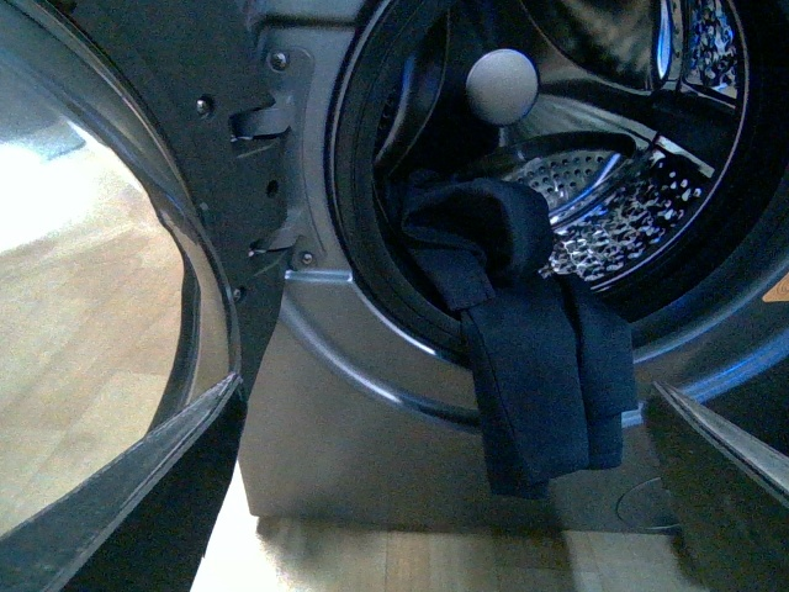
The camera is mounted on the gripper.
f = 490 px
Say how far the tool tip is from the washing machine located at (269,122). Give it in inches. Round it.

About 10 in

